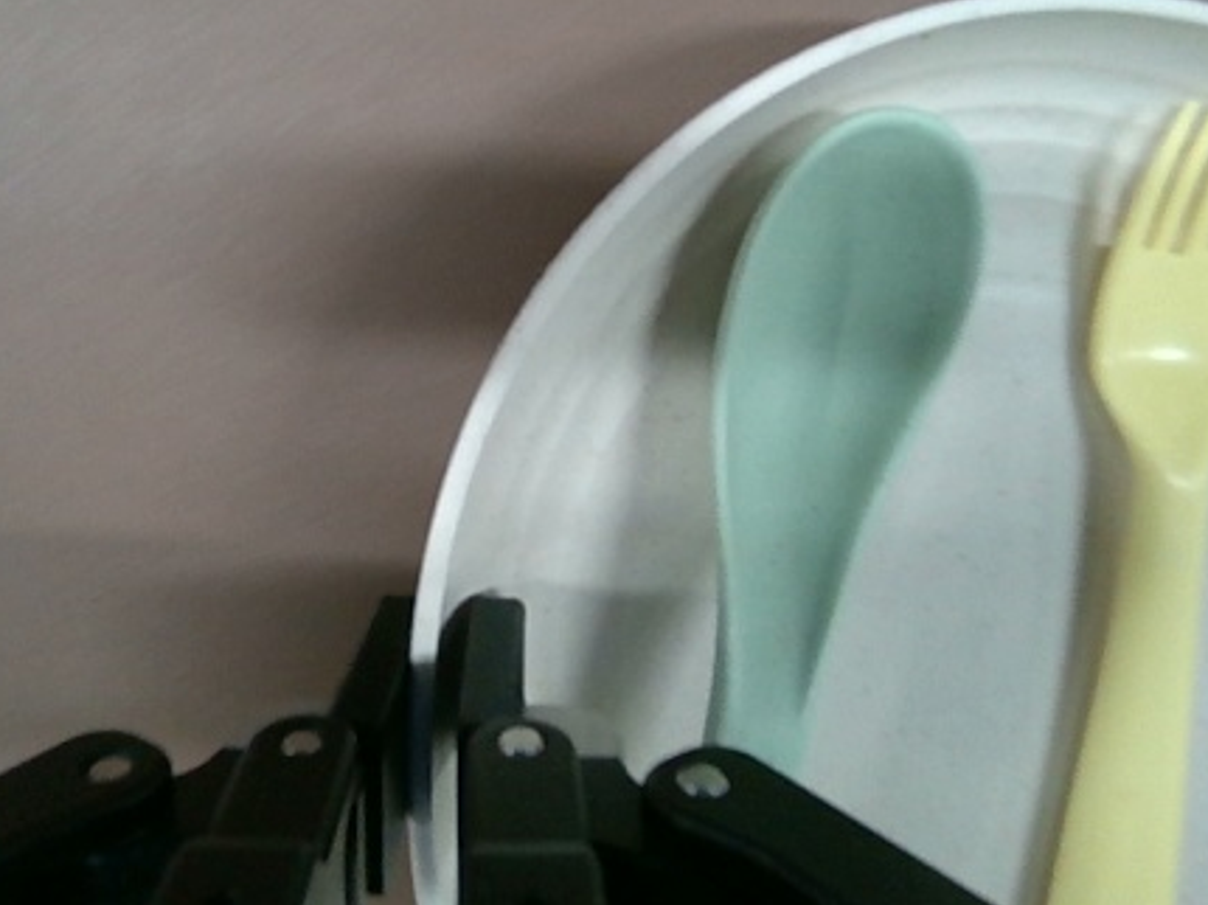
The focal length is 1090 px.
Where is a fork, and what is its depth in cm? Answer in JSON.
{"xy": [1172, 302], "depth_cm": 16.4}
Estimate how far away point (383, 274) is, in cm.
17.9
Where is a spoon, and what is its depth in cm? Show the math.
Pixel: (855, 274)
Endpoints: (717, 651), (915, 113)
Apparent size = sqrt((915 - 717)^2 + (651 - 113)^2) = 573 px
Actual size ≈ 8.5 cm
Distance = focal length * actual size / apparent size = 1090 * 8.5 / 573 = 16.2 cm
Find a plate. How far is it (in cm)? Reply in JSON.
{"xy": [574, 507], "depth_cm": 15.7}
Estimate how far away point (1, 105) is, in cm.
17.2
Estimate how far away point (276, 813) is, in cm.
10.2
